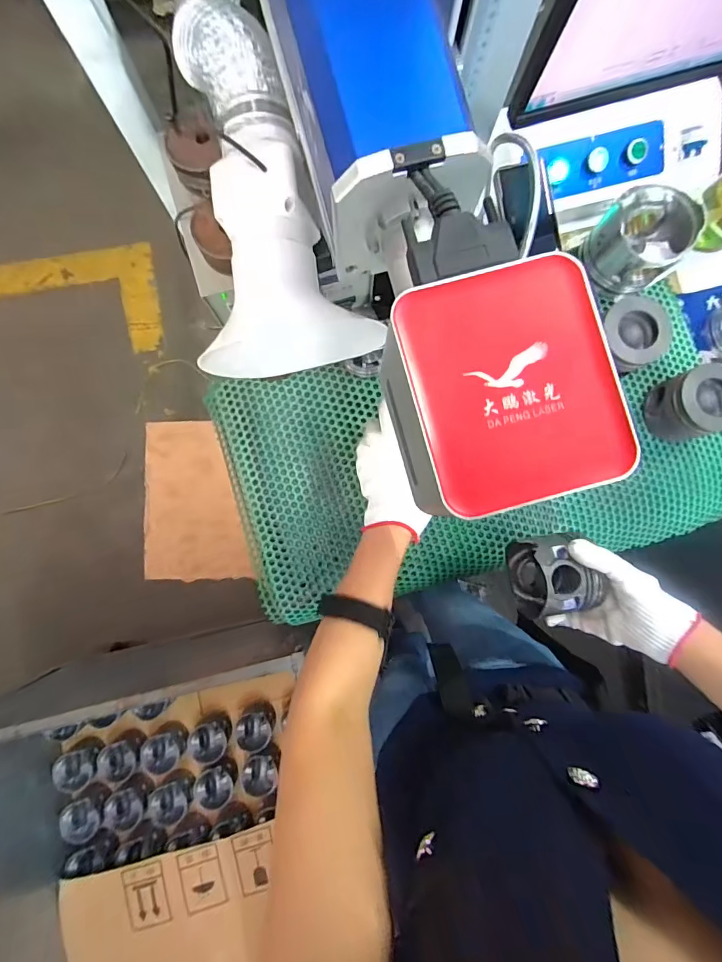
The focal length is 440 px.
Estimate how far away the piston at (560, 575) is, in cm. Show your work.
Edges: (513, 596), (607, 579)
Actual span: about 11.0 cm
Apparent span = sqrt((607 - 513)^2 + (596 - 579)^2) = 96 px
Depth = focal length * actual span / apparent span = 440 * 11.0 / 96 = 50.4 cm
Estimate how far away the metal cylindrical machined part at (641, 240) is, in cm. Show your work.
Edges: (685, 192), (596, 288)
Actual span: about 17.7 cm
Apparent span = sqrt((685 - 596)^2 + (288 - 192)^2) = 131 px
Depth = focal length * actual span / apparent span = 440 * 17.7 / 131 = 59.5 cm
